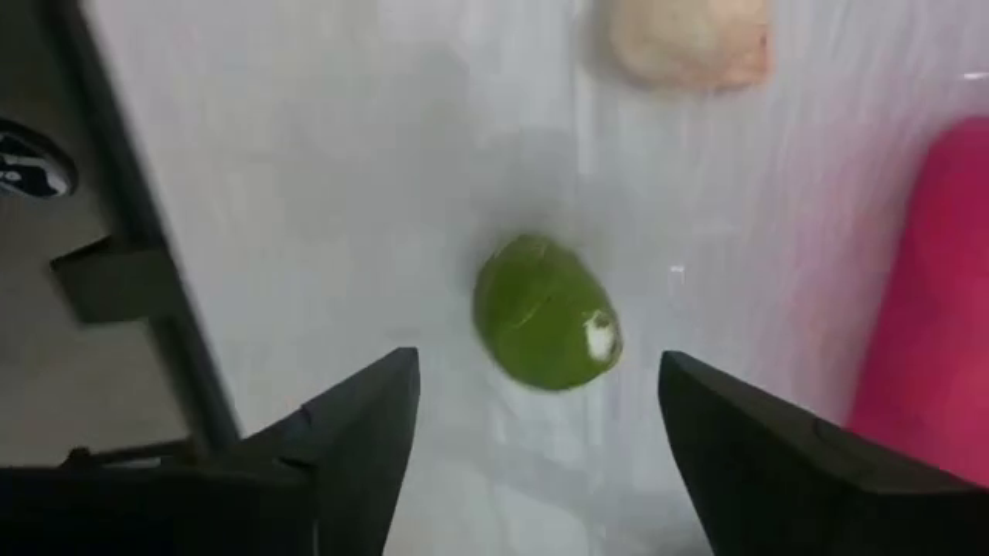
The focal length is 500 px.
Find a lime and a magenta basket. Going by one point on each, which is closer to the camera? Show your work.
Lime: at (549, 314), depth ≈ 14.9 cm
Magenta basket: at (941, 294), depth ≈ 18.1 cm
Compare the depths: 14.9 < 18.1
Closer: lime
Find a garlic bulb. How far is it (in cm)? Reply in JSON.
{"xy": [688, 39], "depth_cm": 13.0}
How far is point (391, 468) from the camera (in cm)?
8.6
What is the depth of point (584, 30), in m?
0.16
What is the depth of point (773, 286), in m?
0.21
